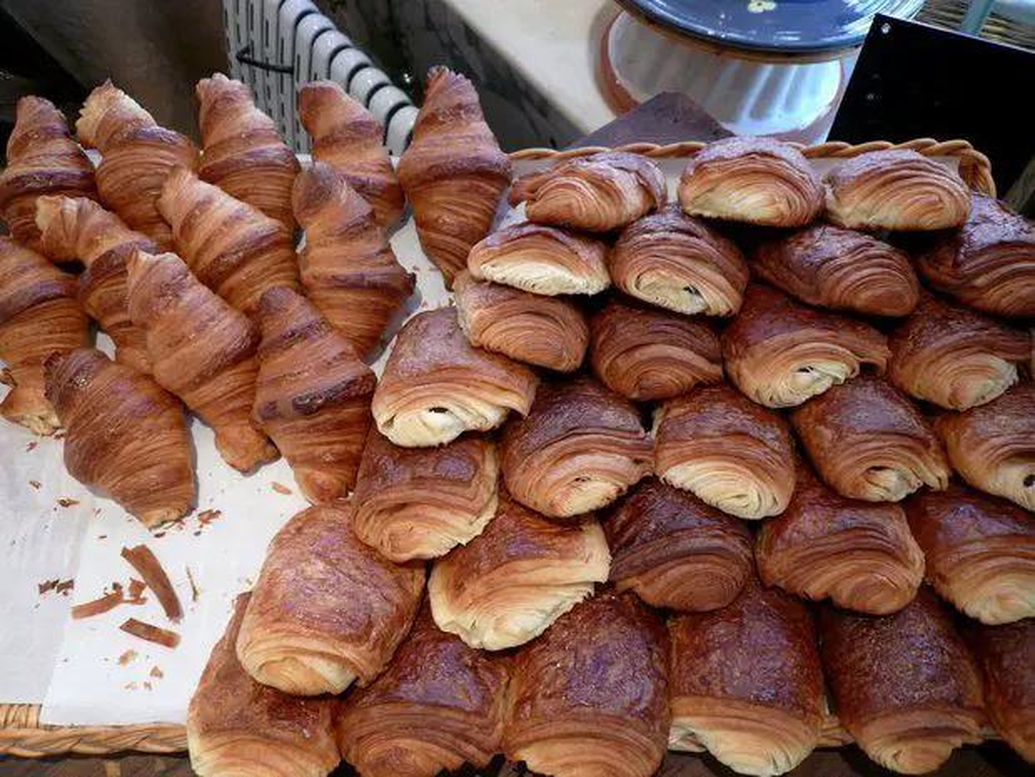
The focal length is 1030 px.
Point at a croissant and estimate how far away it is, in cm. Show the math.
Position in the image: (453, 171)
Edge pixels: (448, 69), (451, 286)
Apparent span = √((451 − 448)² + (286 − 69)²) = 217 px
Real span ≈ 14.8 cm
Depth = focal length × real span ÷ apparent span = 1030 × 14.8 ÷ 217 = 70.2 cm
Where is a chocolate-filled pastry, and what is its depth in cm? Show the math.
Position in the image: (326, 607)
Edge pixels: (279, 689), (363, 543)
Apparent span = √((363 − 279)² + (689 − 543)²) = 168 px
Real span ≈ 8.5 cm
Depth = focal length × real span ÷ apparent span = 1030 × 8.5 ÷ 168 = 52.1 cm
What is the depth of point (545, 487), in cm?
53.3
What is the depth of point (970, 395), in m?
0.562
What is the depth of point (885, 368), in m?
0.577
